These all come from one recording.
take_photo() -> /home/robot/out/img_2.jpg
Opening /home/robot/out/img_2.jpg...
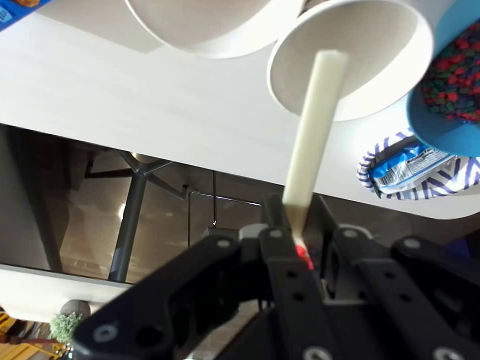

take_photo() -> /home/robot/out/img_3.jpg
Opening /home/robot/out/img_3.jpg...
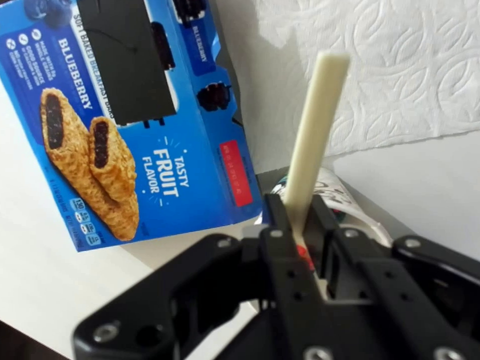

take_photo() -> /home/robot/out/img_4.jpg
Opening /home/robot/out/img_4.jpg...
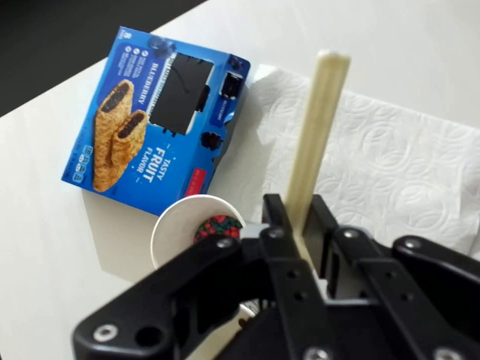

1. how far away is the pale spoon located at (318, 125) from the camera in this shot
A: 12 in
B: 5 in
B
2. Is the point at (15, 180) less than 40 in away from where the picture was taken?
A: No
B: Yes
B
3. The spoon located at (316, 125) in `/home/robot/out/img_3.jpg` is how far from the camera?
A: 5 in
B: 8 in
A
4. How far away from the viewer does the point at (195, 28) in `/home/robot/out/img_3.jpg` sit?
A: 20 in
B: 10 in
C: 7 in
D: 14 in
B
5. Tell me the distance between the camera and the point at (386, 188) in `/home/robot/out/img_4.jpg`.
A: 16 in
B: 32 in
A
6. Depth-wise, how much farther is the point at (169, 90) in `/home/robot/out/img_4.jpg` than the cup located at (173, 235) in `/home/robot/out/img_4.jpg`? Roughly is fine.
2 in
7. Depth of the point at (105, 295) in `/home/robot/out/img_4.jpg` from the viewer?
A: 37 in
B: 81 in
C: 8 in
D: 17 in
D
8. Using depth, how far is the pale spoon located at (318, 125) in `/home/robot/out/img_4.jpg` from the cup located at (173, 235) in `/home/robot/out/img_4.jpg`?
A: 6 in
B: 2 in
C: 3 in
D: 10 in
D
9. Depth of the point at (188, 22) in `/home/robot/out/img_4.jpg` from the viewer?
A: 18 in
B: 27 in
A
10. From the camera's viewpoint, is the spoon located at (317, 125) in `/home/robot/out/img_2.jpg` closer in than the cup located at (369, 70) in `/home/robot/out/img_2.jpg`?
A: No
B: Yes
B
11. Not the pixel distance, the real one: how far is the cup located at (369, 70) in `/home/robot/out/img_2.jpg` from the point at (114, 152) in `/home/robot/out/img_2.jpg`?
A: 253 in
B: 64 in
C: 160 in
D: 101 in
B
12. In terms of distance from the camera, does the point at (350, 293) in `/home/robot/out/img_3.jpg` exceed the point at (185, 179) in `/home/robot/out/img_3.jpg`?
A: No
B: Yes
A
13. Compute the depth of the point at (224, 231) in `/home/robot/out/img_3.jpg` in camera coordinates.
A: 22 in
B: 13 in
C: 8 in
B
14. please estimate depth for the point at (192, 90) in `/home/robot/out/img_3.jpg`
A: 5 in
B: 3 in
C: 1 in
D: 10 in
D
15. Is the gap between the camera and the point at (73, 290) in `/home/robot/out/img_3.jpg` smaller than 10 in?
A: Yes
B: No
B
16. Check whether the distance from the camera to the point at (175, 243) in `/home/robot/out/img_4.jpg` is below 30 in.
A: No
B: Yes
B
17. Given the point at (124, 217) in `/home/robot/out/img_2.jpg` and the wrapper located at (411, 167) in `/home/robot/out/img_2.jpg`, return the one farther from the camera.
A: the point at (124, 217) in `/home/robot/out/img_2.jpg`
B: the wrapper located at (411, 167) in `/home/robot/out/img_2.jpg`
A
